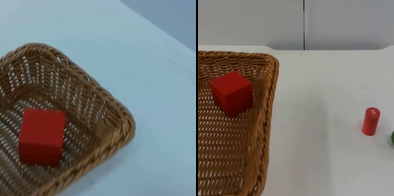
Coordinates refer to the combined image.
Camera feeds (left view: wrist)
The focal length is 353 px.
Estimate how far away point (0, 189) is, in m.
0.529
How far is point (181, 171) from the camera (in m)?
0.567
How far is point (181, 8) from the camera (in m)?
0.701
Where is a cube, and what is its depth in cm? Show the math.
Pixel: (40, 136)
Edge pixels: (38, 165), (44, 109)
Apparent size = √((44 − 38)² + (165 − 109)²) = 56 px
True size ≈ 8.5 cm
Distance = focal length × true size / apparent size = 353 × 8.5 / 56 = 53.6 cm
